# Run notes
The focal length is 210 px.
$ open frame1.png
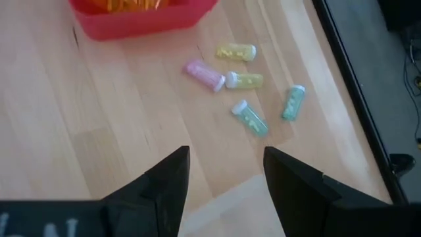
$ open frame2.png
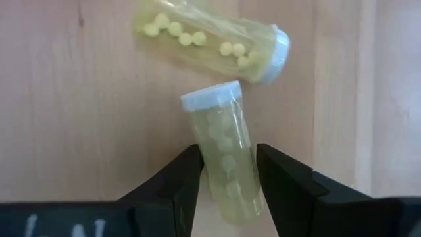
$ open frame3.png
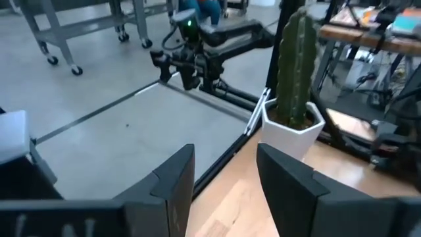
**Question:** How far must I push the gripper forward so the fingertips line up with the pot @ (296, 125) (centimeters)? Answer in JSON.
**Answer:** {"answer_cm": 34.1}

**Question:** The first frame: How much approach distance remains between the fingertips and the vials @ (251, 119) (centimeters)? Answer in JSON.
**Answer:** {"answer_cm": 21.7}

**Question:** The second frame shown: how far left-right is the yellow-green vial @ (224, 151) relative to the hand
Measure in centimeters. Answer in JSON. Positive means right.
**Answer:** {"right_cm": -0.4}

